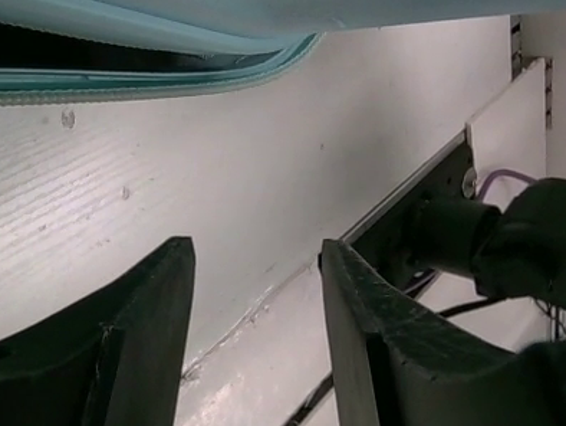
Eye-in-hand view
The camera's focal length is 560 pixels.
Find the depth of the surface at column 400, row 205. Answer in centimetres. 45.5
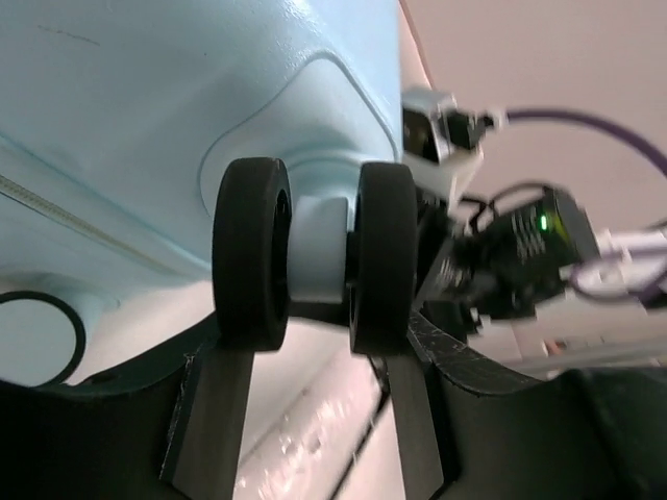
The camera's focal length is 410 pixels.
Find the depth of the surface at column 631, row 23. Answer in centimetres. 66.0
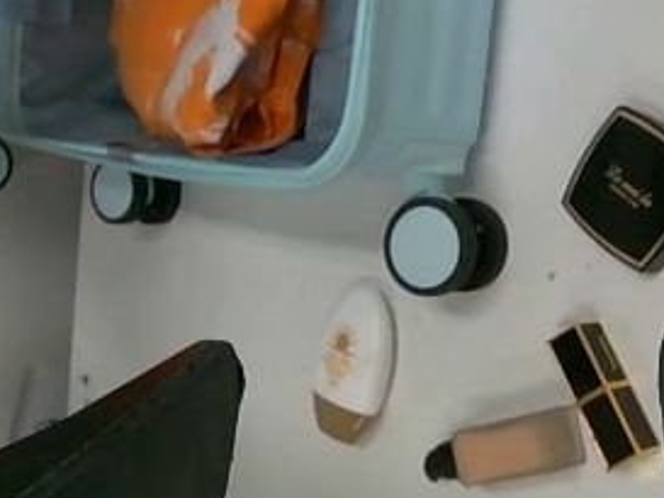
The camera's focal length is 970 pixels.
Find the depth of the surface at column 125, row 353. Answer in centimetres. 85.3
